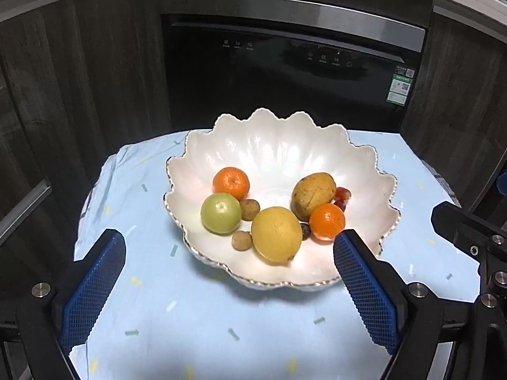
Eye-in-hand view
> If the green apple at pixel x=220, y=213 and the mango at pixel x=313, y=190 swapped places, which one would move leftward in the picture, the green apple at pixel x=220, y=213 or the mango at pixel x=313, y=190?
The mango
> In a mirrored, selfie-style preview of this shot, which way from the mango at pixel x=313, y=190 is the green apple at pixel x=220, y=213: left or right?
Right
